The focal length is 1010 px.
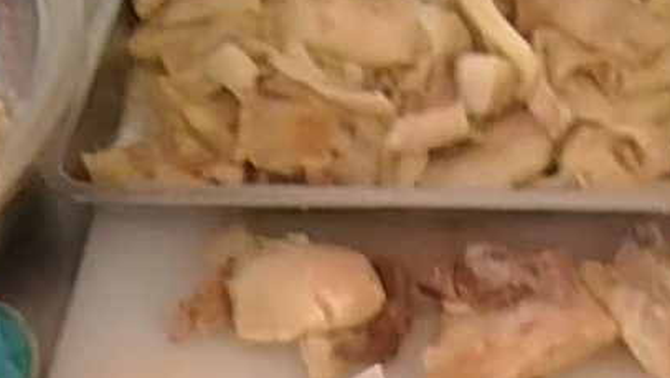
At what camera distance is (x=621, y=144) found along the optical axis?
2.143 ft

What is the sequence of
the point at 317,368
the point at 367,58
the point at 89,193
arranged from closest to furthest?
the point at 317,368 → the point at 89,193 → the point at 367,58

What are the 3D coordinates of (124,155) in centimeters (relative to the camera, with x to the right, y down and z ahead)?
(-13.4, -2.1, 65.8)

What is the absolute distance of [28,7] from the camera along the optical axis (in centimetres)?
64.1

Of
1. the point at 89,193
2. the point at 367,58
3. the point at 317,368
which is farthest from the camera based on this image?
the point at 367,58

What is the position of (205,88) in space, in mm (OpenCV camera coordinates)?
(-84, -66, 666)

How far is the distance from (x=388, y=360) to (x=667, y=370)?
6.13 inches

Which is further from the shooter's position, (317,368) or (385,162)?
(385,162)

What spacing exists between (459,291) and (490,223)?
7.0 centimetres

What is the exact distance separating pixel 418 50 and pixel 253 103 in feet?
0.416

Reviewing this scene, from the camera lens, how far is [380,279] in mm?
587

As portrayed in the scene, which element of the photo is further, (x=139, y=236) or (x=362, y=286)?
(x=139, y=236)

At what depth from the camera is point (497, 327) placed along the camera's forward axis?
1.881ft

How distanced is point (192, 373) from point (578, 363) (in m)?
0.221

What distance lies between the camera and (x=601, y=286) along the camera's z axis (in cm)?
58.7

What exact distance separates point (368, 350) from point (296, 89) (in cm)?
17.4

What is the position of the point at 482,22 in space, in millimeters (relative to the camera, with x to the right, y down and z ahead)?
(99, -112, 669)

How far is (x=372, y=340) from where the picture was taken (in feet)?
1.878

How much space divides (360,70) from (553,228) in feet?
0.570

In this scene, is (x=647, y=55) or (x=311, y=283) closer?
(x=311, y=283)

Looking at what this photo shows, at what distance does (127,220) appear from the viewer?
2.109 feet

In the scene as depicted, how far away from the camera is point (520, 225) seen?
0.633 metres

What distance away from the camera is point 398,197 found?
24.22 inches
